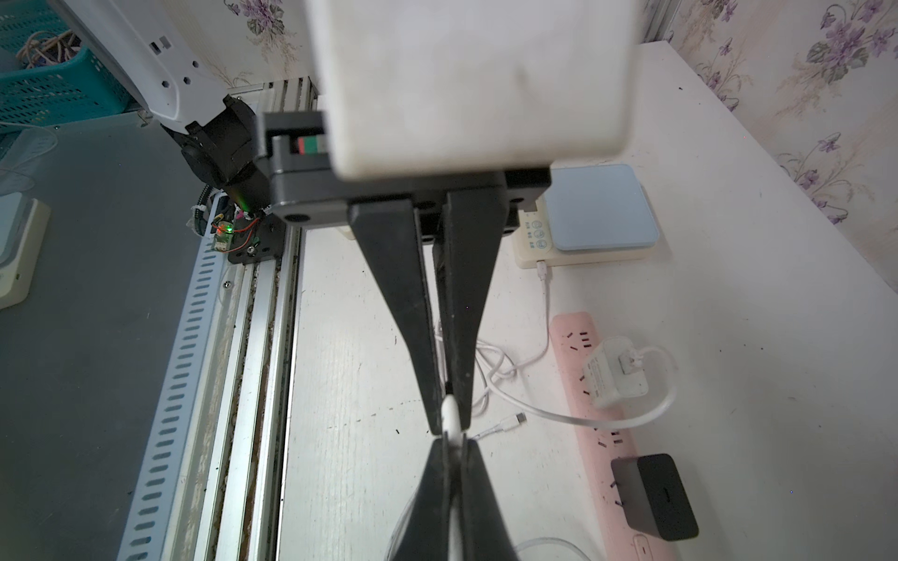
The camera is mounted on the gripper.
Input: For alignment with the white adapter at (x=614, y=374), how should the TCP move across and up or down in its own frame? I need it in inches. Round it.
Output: To center the white adapter at (x=614, y=374) on the tool axis, the gripper moves 5 in to the right and 4 in down.
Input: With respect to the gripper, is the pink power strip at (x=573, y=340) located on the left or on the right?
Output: Right!
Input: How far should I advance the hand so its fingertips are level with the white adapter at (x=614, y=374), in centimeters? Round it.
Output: Around 13 cm to go.
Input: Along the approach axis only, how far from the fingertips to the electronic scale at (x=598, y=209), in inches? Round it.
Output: Estimated 13 in.
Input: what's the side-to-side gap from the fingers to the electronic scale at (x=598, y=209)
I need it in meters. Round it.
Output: That's 0.18 m to the right.
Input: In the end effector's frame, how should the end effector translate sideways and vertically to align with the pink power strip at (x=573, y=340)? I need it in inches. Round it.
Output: In the gripper's own frame, pointing the fingers straight at the pink power strip at (x=573, y=340) calls for a shift of 5 in to the right and 4 in down.
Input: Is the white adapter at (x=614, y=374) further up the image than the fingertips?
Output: Yes.
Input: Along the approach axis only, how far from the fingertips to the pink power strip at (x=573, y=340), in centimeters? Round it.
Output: Roughly 21 cm ahead of the tips.
